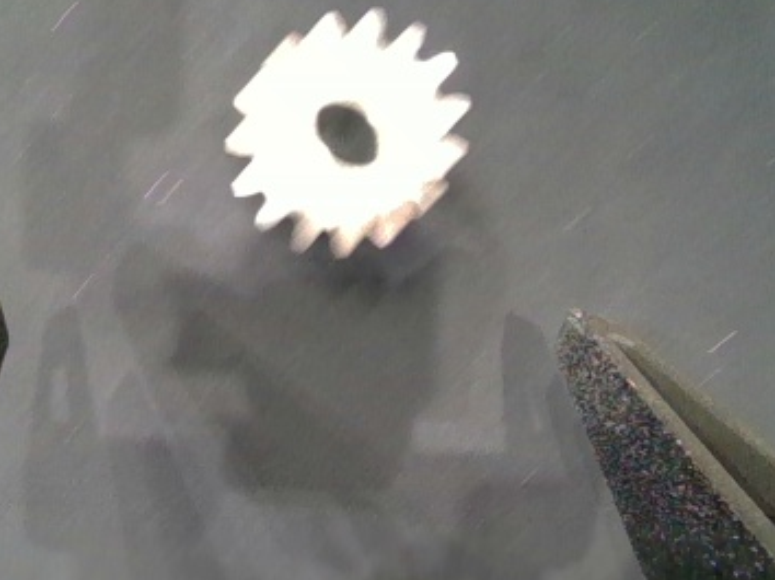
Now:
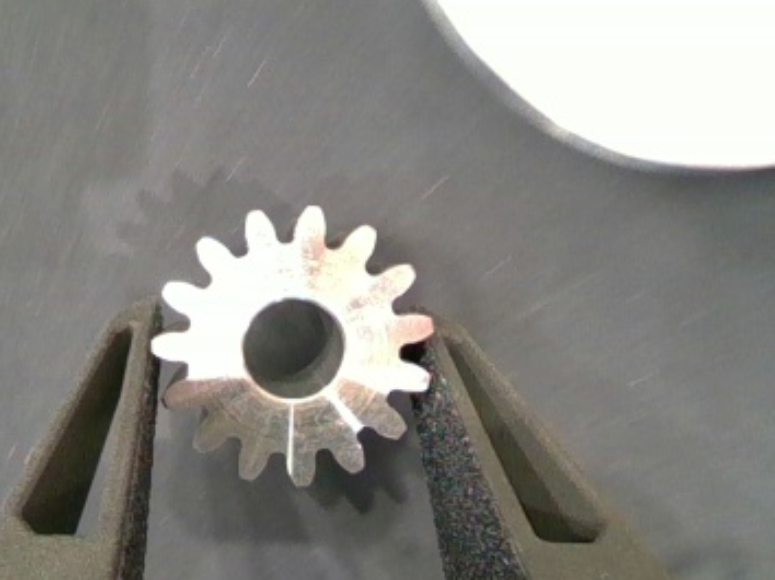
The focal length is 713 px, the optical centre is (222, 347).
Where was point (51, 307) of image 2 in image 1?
[206, 47]
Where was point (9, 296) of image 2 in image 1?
[167, 34]
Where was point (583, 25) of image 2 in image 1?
out of view
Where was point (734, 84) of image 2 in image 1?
out of view
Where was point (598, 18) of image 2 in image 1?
out of view
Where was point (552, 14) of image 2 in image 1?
out of view
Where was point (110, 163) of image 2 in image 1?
out of view
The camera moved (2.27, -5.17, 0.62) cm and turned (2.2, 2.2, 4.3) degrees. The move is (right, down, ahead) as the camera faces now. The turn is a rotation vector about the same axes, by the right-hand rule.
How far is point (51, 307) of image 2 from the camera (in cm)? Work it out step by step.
Match in image 1: (206, 47)
Lens distortion: small
Without the rotation = (206, 47) rotated by (-2.2, -2.2, -4.3) degrees = (158, 81)
Shift in y = 81 - 307 = -226 px
Pixels from centre = 81 - 347 = -266 px
Depth = (focal length * move down - pixels from centre * move ahead) / shift = (713 * (-5.17) - (-266) * 0.62) / (-226) = (-3686.21 - (-164.92)) / (-226) = -3521.29 / (-226) = 15.6 cm
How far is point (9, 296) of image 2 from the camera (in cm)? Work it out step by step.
Match in image 1: (167, 34)
Lens distortion: small
Without the rotation = (167, 34) rotated by (-2.2, -2.2, -4.3) degrees = (118, 71)
Shift in y = 71 - 296 = -225 px
Pixels from centre = 71 - 347 = -276 px
Depth = (focal length * move down - pixels from centre * move ahead) / shift = (713 * (-5.17) - (-276) * 0.62) / (-225) = (-3686.21 - (-171.12)) / (-225) = -3515.09 / (-225) = 15.6 cm
